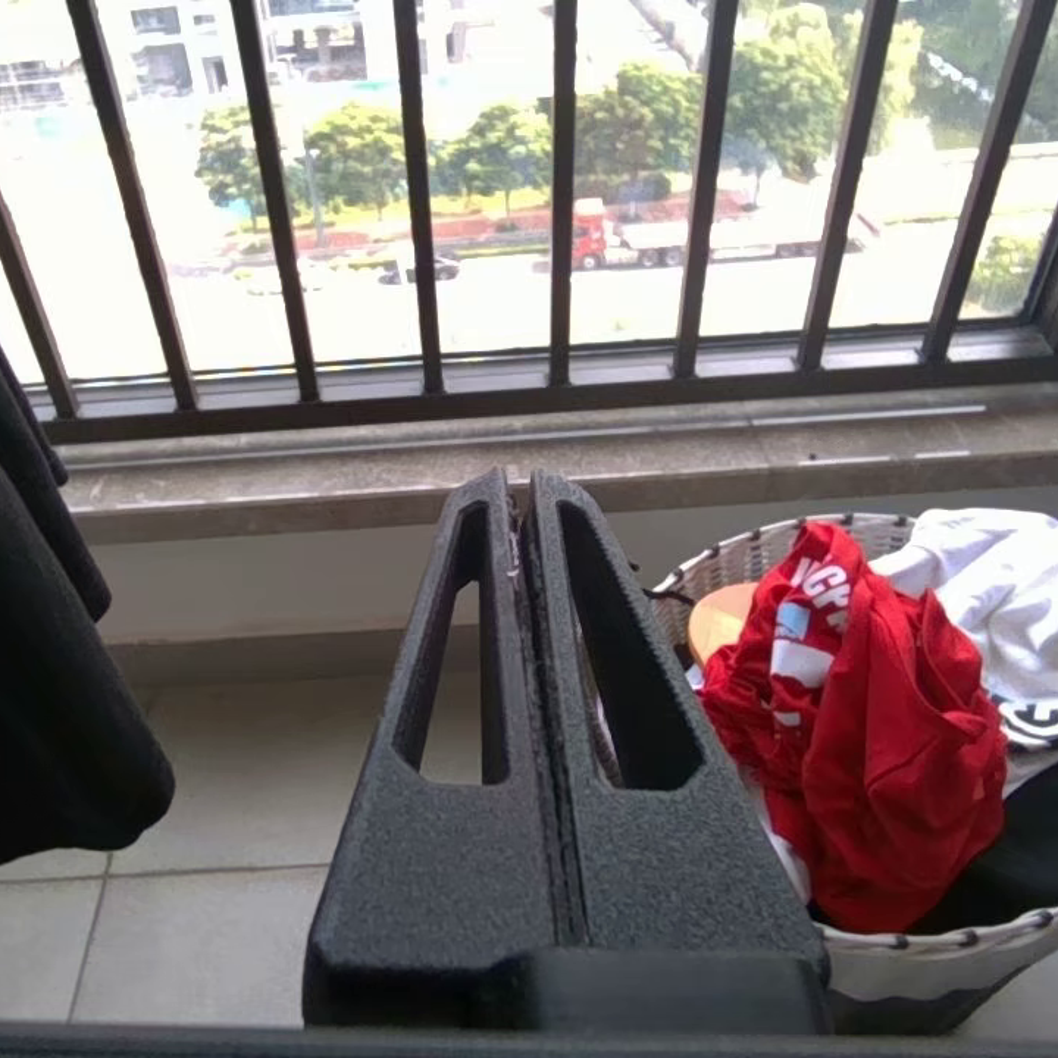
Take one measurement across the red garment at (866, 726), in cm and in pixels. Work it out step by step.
Real size ≈ 20.0 cm
Edges: (776, 570), (954, 878)
Size in the image = √((954 - 776)² + (878 - 570)²) = 356 px
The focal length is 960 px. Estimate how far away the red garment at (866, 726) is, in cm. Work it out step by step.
Distance from the camera = focal length × real size / size in the image = 960 × 20.0 / 356 = 53.9 cm
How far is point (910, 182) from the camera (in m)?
0.880
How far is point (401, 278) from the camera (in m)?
0.937
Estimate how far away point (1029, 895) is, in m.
0.553
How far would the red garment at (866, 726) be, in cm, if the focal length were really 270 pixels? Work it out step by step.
Distance from the camera = focal length × real size / size in the image = 270 × 20.0 / 356 = 15.2 cm
